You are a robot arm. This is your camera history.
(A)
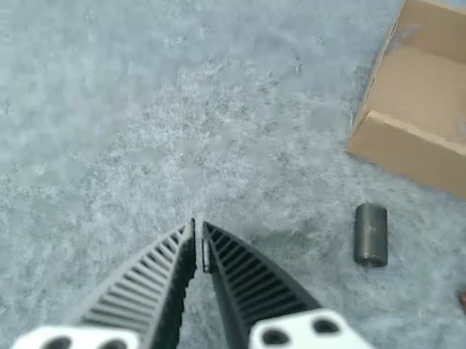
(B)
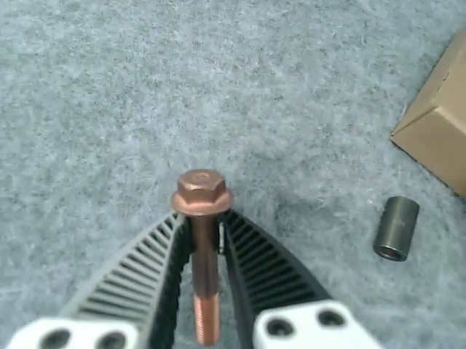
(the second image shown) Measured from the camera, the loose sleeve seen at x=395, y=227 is 0.189 m away.
